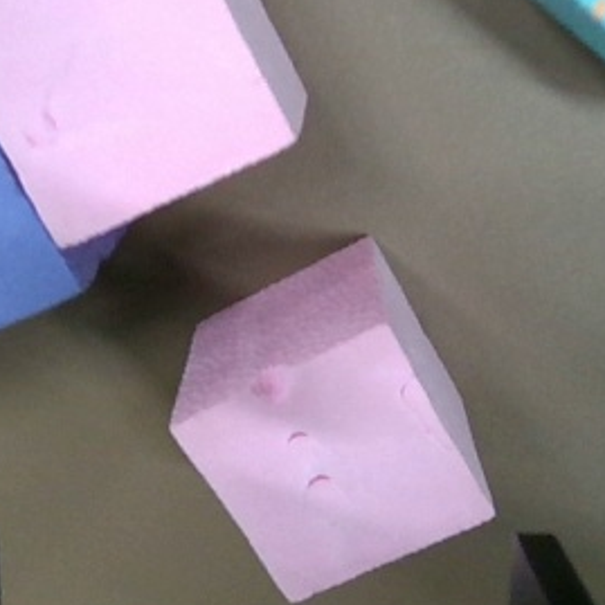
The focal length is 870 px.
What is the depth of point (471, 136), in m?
0.245
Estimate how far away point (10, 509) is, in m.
0.291
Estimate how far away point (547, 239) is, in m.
0.255
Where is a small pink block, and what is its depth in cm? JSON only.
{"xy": [320, 419], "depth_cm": 21.0}
